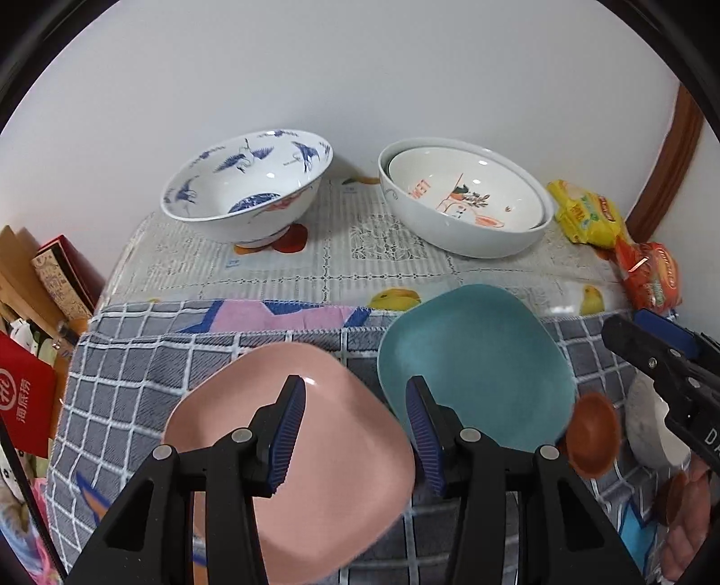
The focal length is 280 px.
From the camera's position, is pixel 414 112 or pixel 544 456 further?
pixel 414 112

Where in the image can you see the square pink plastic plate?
[311, 491]

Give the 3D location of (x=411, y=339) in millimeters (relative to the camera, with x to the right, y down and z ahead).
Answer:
(42, 20, 205)

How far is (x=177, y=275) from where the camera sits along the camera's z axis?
26.1 cm

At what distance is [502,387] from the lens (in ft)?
0.637

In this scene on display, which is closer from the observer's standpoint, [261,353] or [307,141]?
[261,353]

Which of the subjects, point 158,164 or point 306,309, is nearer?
point 306,309

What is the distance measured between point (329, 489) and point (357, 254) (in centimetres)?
20.9

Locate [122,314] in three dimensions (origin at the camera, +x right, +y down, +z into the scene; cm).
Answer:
(-26.0, 0.2, 22.7)

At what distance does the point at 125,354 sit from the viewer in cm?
19.8

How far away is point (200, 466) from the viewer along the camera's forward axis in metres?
0.064

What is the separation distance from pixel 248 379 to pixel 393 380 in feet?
0.327

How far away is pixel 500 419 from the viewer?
0.592ft

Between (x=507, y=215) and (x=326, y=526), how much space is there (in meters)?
0.358

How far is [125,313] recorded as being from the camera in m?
0.228

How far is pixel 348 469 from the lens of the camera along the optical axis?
15.3 centimetres

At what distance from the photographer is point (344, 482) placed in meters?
0.149

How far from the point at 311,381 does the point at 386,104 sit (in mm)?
325
